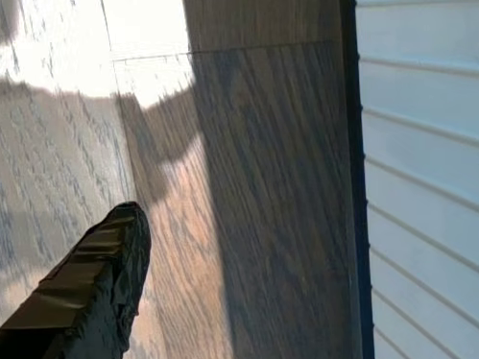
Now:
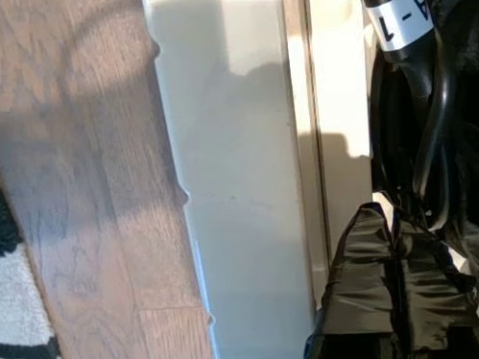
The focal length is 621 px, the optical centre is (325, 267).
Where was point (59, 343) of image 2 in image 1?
out of view
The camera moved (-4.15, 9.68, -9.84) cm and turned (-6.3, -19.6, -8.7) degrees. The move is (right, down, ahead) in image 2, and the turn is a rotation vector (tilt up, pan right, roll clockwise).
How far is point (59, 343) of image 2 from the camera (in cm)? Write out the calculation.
Same point in image 1: out of view, so can't triangulate
Depth ~ 58.4 cm
